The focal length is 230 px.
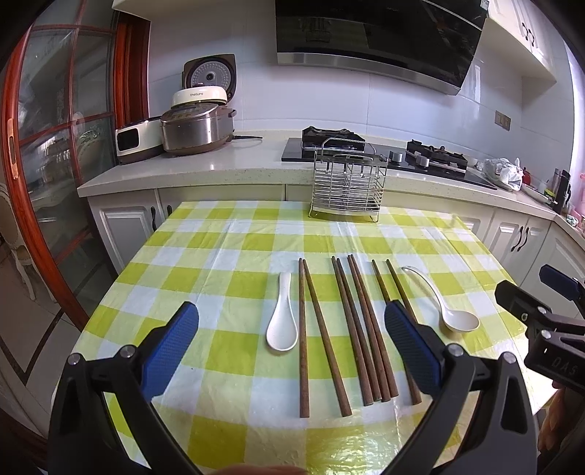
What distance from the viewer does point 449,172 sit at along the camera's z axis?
24.88 inches

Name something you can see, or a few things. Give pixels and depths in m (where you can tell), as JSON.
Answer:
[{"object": "gas hob", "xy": [377, 150]}, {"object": "green checked tablecloth", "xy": [227, 278], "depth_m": 0.341}, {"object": "wire utensil rack", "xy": [347, 183]}, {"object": "plastic bag", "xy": [501, 172]}, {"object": "short white spoon", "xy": [282, 322], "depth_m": 0.264}, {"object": "long-handled white spoon", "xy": [459, 320], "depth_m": 0.244}]

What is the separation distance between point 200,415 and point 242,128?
44.29 inches

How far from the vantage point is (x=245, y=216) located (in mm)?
515

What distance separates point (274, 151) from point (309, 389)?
687 millimetres

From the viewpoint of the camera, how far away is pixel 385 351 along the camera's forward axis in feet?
0.75

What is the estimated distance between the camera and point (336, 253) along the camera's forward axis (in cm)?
40.1

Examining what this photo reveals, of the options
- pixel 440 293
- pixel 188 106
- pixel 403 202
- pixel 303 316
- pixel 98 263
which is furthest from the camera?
pixel 98 263

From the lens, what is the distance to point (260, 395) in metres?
0.19

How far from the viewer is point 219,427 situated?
0.509 ft

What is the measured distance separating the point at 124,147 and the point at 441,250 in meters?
1.12

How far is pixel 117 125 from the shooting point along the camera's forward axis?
796 mm

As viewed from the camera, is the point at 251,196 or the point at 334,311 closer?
the point at 334,311

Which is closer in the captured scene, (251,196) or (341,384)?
(341,384)

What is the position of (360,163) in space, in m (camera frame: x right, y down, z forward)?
(0.137, -0.153, 0.416)

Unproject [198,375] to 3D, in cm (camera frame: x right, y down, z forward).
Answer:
(-10.4, 15.1, 20.3)

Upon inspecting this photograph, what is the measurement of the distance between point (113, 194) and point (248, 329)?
68.4 centimetres

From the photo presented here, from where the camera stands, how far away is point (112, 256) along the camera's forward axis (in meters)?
0.73
